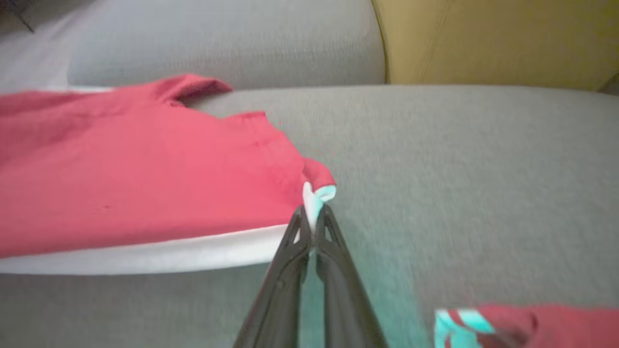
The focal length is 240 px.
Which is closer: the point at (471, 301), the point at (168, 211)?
the point at (471, 301)
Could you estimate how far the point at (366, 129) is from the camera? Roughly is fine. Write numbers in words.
twenty centimetres
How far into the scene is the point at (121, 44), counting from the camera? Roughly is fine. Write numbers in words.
thirty-seven centimetres
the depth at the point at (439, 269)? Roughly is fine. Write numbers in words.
fourteen centimetres
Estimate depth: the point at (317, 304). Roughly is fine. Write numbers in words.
thirteen centimetres
